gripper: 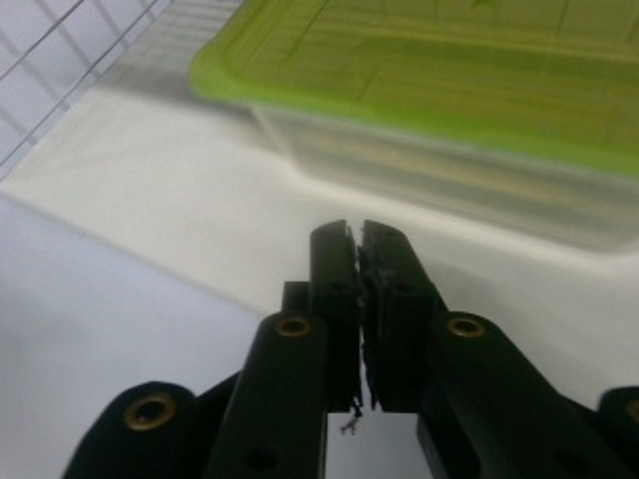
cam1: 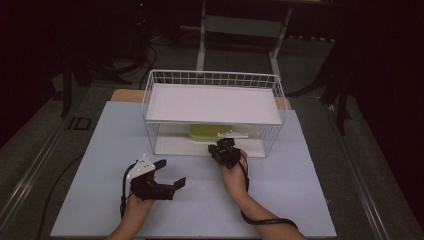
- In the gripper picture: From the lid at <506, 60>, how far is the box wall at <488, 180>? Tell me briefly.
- About 0.062 metres.
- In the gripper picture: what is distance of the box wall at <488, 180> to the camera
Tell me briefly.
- Depth: 0.151 metres.
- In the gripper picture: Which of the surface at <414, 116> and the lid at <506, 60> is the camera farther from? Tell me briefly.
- Farther: the lid at <506, 60>
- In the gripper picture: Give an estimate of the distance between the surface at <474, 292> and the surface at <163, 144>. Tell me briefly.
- About 0.146 metres, straight-line.
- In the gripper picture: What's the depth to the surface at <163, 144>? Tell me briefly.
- 0.195 metres, roughly.
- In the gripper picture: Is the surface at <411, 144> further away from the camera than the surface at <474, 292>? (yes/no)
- Yes.
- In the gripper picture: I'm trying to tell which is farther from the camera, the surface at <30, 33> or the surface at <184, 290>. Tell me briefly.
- That would be the surface at <30, 33>.
